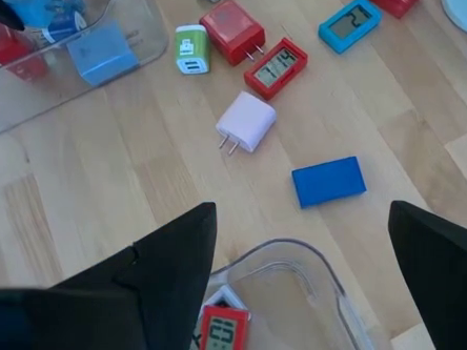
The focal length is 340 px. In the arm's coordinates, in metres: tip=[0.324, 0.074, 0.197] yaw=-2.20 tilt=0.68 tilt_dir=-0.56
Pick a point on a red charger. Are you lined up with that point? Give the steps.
Red charger: at (236, 31)
Going straight down, the gripper lands at: (301, 252)
Offset right in the picture ~ -0.063 m
Offset up in the picture ~ 0.221 m
Picture right, in the arm's axes = (cos(yaw), sin(yaw)) = (cos(-2.20), sin(-2.20)) = (-0.589, -0.808)
Picture up, in the arm's axes = (-sin(yaw), cos(yaw)) = (0.808, -0.589)
Move = offset right * picture right + offset up * picture up = -0.063 * (-0.589, -0.808) + 0.221 * (0.808, -0.589) = (0.216, -0.079) m
New position = tip + move = (0.324, 0.074) + (0.216, -0.079) = (0.540, -0.005) m
Distance to move = sqrt(0.216**2 + (-0.079)**2) = 0.230 m
Lined up (within 0.02 m)? 0.230 >= 0.02, so no
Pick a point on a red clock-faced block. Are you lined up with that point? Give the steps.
Red clock-faced block: at (8, 44)
Going straight down, the gripper lands at: (301, 252)
Offset right in the picture ~ -0.288 m
Offset up in the picture ~ 0.196 m
Picture right, in the arm's axes = (cos(yaw), sin(yaw)) = (cos(-2.20), sin(-2.20)) = (-0.589, -0.808)
Picture up, in the arm's axes = (-sin(yaw), cos(yaw)) = (0.808, -0.589)
Move = offset right * picture right + offset up * picture up = -0.288 * (-0.589, -0.808) + 0.196 * (0.808, -0.589) = (0.328, 0.117) m
New position = tip + move = (0.324, 0.074) + (0.328, 0.117) = (0.652, 0.191) m
Distance to move = sqrt(0.328**2 + 0.117**2) = 0.348 m
Lined up (within 0.02 m)? 0.348 >= 0.02, so no
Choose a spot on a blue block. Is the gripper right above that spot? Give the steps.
Blue block: at (329, 181)
Going straight down, the gripper lands at: (301, 252)
Offset right in the picture ~ 0.028 m
Offset up in the picture ~ 0.062 m
Picture right, in the arm's axes = (cos(yaw), sin(yaw)) = (cos(-2.20), sin(-2.20)) = (-0.589, -0.808)
Picture up, in the arm's axes = (-sin(yaw), cos(yaw)) = (0.808, -0.589)
Move = offset right * picture right + offset up * picture up = 0.028 * (-0.589, -0.808) + 0.062 * (0.808, -0.589) = (0.034, -0.059) m
New position = tip + move = (0.324, 0.074) + (0.034, -0.059) = (0.358, 0.015) m
Distance to move = sqrt(0.034**2 + (-0.059)**2) = 0.068 m
Lined up (within 0.02 m)? 0.068 >= 0.02, so no
